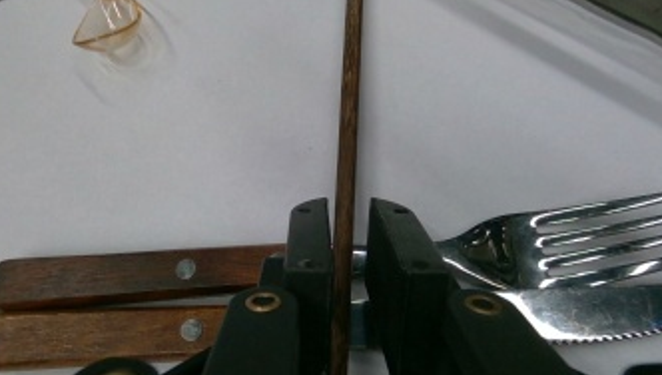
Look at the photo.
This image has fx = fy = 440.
(1) Give the depth of the chopstick @ 345,112 relative to the camera.
Solution: about 151 millimetres
(2) Which one is deeper in the image, the knife @ 619,312 or the point at 142,18?
Solution: the point at 142,18
(3) Now determine: the fork @ 493,248 or the point at 491,88, which is farther from the camera?
Solution: the point at 491,88
